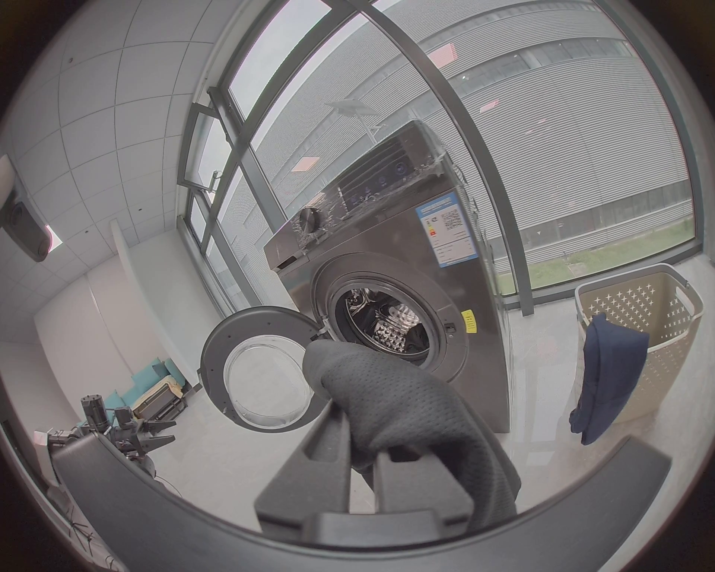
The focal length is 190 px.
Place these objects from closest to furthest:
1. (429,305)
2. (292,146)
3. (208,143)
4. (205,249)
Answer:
(429,305)
(292,146)
(208,143)
(205,249)

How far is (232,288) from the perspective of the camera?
3.110 m

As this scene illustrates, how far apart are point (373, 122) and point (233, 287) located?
3266mm

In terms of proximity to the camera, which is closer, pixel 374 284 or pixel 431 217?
pixel 431 217

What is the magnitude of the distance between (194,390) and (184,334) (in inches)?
44.13

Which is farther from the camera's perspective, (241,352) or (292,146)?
(292,146)

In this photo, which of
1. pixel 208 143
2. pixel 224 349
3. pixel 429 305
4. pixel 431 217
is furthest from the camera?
pixel 208 143

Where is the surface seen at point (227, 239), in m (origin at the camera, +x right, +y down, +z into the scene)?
(-1.899, -0.680, 2.438)

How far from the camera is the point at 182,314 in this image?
2800 millimetres

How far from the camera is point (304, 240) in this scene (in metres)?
0.457

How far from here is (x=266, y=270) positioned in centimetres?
215.6

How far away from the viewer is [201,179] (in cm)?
209.1

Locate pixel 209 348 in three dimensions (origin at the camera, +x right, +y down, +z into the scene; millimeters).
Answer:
(-441, 184, 470)

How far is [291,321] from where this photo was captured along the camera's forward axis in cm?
55.7

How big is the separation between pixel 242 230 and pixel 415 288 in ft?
7.764

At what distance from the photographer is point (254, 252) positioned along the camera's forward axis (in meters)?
2.134

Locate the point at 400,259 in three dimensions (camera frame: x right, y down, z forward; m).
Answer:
(0.078, -0.050, 0.355)

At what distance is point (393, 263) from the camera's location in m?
0.372

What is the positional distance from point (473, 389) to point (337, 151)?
1.365 m

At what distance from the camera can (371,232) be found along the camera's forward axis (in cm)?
35.7

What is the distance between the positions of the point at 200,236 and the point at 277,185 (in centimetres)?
273.0

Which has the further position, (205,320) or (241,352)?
(205,320)

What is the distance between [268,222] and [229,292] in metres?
2.532
